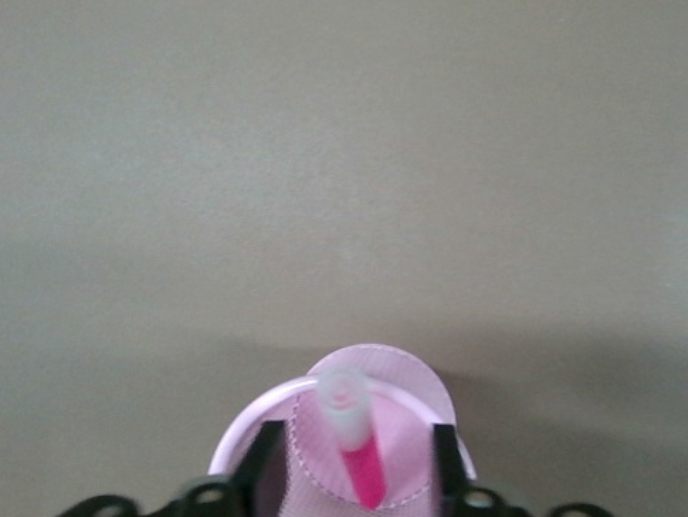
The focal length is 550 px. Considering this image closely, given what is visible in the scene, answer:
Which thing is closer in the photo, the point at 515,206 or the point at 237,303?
the point at 515,206

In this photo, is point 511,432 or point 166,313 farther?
point 166,313

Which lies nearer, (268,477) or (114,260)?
(268,477)

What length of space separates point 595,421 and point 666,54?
179 millimetres

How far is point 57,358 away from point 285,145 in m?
0.163

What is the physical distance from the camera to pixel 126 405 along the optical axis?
0.292 m

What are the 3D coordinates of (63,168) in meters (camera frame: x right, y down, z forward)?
(-0.145, -0.047, 0.299)

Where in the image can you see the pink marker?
(362, 462)

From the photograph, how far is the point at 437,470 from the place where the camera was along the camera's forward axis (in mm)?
132

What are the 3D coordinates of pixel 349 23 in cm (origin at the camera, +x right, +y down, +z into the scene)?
(0.3, -11.7, 27.5)

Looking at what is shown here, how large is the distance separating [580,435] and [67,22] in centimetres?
33.4

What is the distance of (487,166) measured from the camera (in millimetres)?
264

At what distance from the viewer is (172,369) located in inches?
11.36

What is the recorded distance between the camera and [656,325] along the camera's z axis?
0.823 ft

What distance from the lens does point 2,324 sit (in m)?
0.303

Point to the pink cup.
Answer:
(240,435)

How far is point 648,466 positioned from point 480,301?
0.114 meters

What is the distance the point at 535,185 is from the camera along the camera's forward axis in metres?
0.260

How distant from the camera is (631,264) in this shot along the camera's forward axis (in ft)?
0.830
